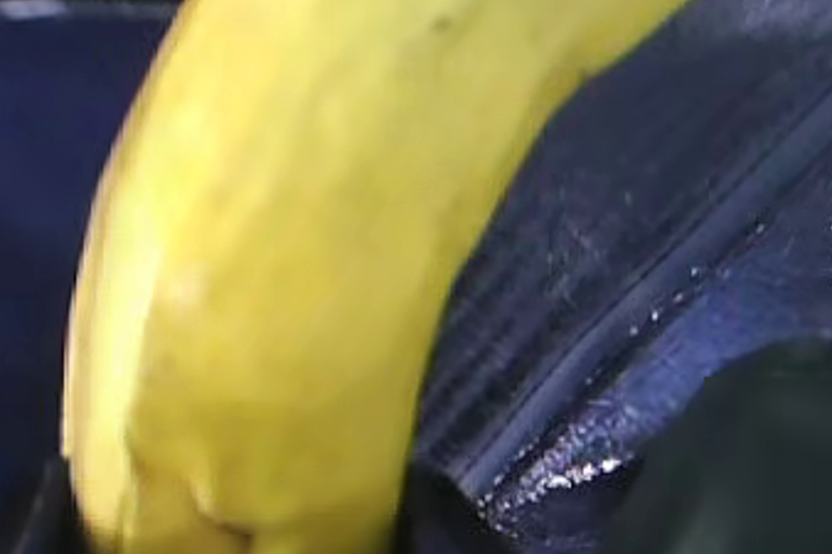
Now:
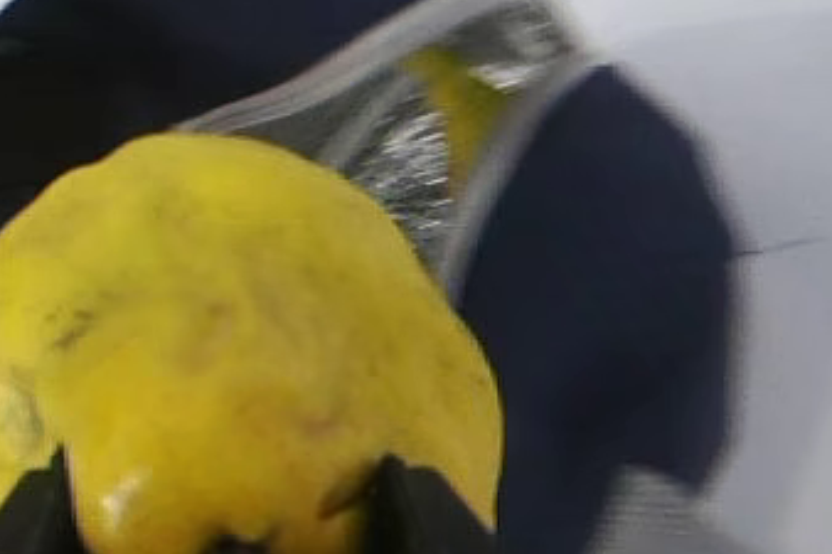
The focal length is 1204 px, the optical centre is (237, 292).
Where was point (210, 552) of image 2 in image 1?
moved
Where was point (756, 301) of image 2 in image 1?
out of view
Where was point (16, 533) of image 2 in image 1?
on the gripper
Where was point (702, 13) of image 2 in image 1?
out of view
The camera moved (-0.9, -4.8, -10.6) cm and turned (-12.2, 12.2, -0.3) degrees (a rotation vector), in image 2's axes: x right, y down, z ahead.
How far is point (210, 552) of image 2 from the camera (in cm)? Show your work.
Match in image 1: it moved, so can't triangulate
Estimated depth ≈ 11.0 cm
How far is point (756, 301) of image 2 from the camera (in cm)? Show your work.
Match in image 1: out of view, so can't triangulate
Estimated depth ≈ 41.1 cm
